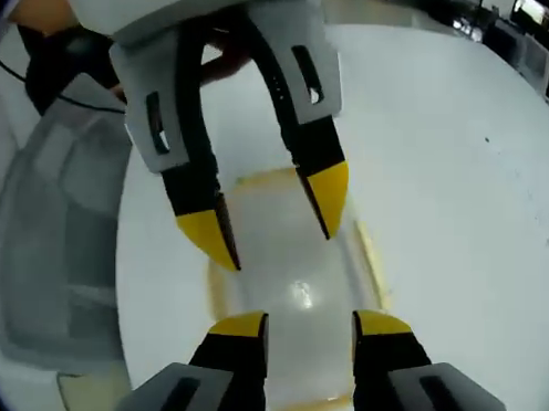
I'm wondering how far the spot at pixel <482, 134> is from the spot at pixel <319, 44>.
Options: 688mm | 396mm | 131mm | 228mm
396mm
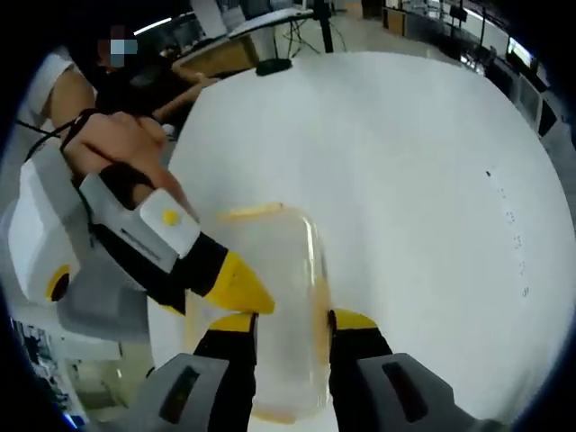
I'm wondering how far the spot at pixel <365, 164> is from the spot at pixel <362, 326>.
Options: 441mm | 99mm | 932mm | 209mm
209mm
